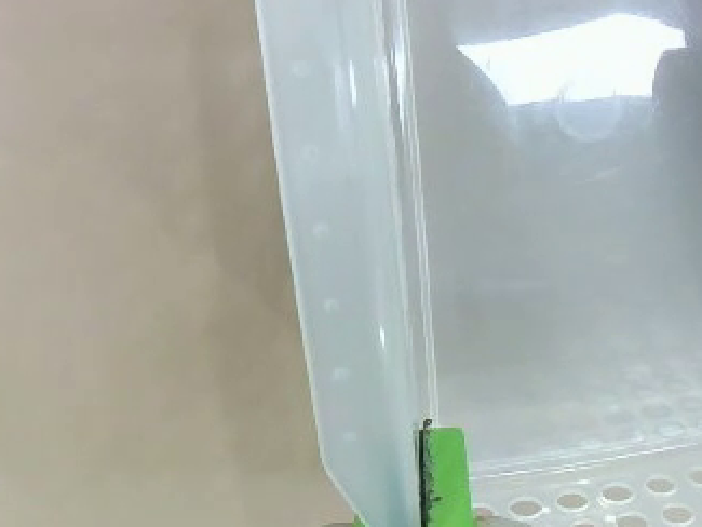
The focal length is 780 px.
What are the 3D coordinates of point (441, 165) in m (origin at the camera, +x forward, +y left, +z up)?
(0.183, -0.021, 0.023)

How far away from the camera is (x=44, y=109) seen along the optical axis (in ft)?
0.563

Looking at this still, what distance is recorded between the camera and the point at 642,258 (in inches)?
7.76

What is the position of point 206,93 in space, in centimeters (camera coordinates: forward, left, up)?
(17.4, 3.3, 3.9)

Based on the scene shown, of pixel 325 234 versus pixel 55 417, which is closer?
pixel 325 234

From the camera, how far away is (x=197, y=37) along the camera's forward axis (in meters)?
0.170

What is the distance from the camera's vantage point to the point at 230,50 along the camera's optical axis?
17.2 centimetres

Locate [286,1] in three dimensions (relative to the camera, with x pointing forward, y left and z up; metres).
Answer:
(0.091, 0.008, 0.032)

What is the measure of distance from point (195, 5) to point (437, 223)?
7.7cm

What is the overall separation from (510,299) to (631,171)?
45mm

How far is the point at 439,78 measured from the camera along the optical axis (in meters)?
0.176

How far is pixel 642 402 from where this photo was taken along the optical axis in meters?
0.212

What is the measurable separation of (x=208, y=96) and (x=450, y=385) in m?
0.097

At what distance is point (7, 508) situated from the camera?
20.7 centimetres

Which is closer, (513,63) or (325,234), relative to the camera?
(325,234)

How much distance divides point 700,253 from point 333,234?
0.139m

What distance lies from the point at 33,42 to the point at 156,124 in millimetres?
35

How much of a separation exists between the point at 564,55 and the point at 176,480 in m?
0.151

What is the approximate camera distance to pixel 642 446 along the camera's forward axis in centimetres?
21.6

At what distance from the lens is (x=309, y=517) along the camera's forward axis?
21.7 centimetres
